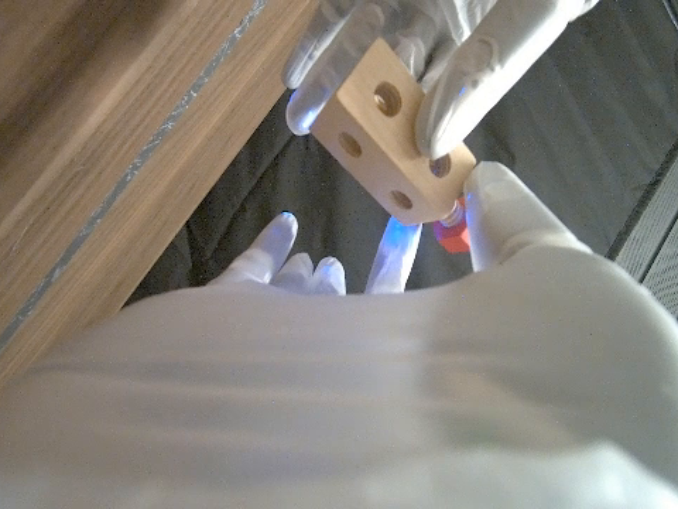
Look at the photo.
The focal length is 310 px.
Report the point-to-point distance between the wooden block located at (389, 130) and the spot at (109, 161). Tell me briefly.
Best guess: 24.1 centimeters.
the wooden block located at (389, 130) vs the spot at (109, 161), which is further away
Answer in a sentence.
The more distant is the spot at (109, 161).
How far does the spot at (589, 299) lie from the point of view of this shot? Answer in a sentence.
It's roughly 6.1 centimeters from the lens.
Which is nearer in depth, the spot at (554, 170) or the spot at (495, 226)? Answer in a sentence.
It's the spot at (495, 226).
